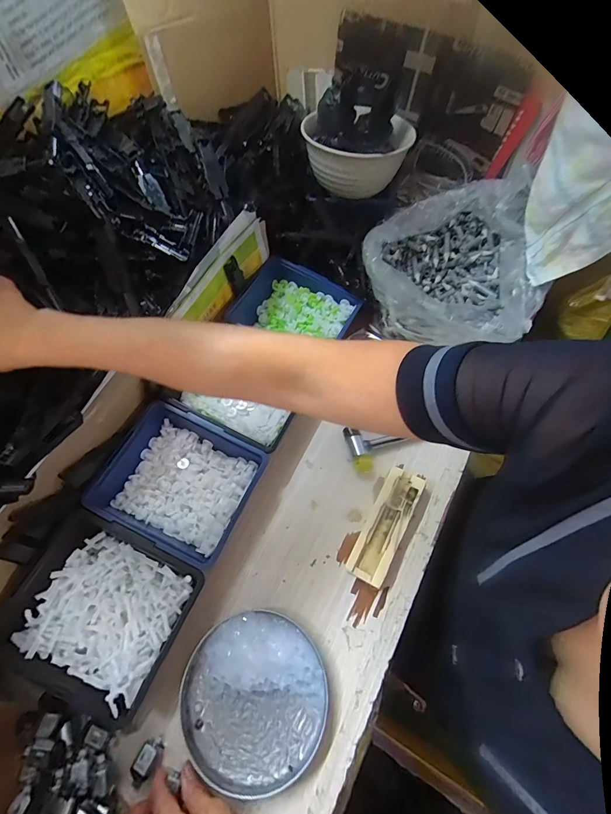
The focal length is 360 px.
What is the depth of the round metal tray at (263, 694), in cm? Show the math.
Opposite edges: (253, 609), (253, 801)
Actual span: about 19.4 cm
Apparent span = 801 - 609 = 192 px
Depth = focal length * actual span / apparent span = 360 * 19.4 / 192 = 36.4 cm
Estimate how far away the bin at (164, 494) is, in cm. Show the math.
Opposite edges: (118, 451), (239, 516)
Actual span: about 17.0 cm
Apparent span = sqrt((239 - 118)^2 + (516 - 451)^2) = 137 px
Depth = focal length * actual span / apparent span = 360 * 17.0 / 137 = 44.7 cm
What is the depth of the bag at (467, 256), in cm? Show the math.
Opposite edges: (369, 283), (549, 285)
Actual span: about 26.2 cm
Apparent span = sqrt((549 - 369)^2 + (285 - 283)^2) = 180 px
Depth = focal length * actual span / apparent span = 360 * 26.2 / 180 = 52.4 cm
